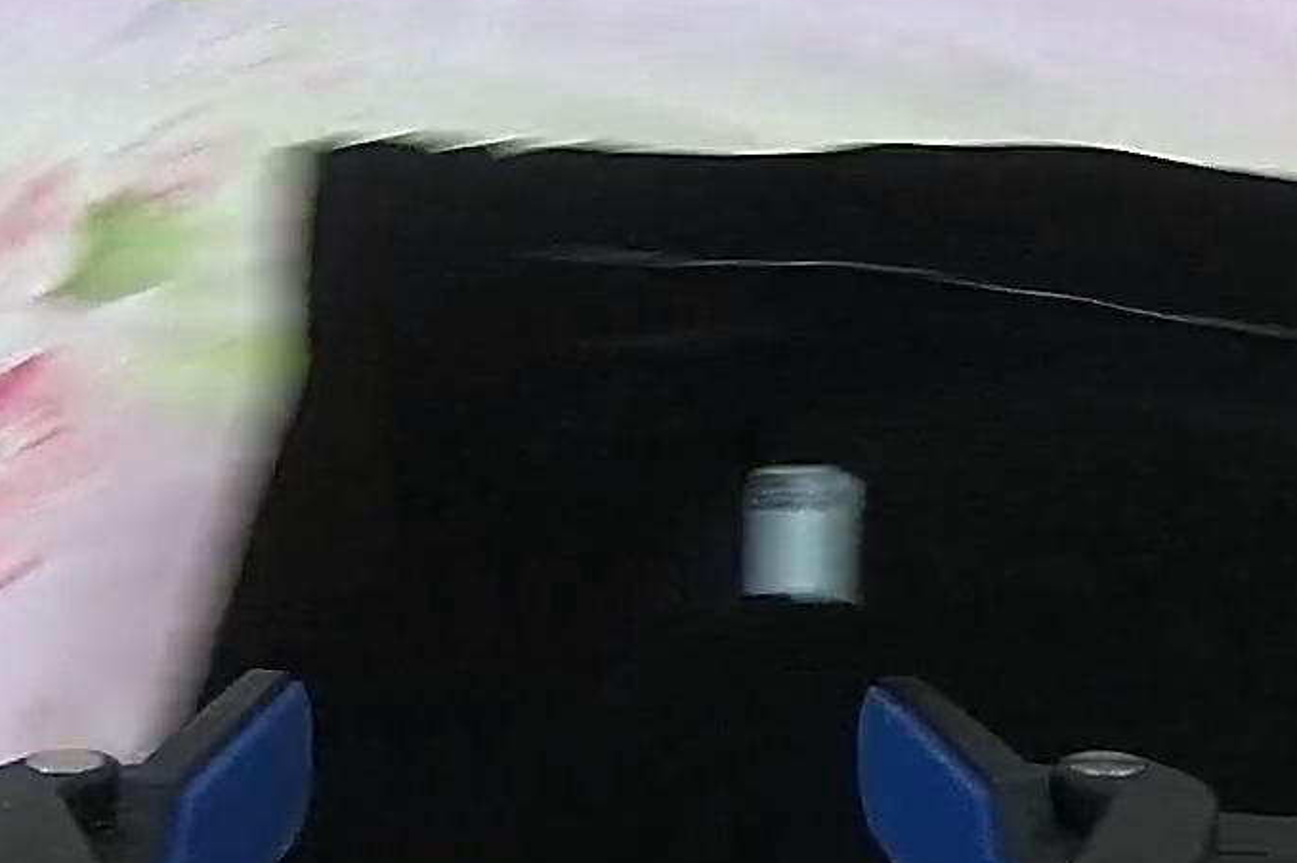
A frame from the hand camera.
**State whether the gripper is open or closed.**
open

**Camera-to-thing @ (803, 535) range, in m?**
The picture puts the thing @ (803, 535) at a depth of 0.312 meters.

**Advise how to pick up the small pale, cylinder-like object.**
center the jaws around its sides, then close gently

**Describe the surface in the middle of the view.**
plain black, possibly fabric

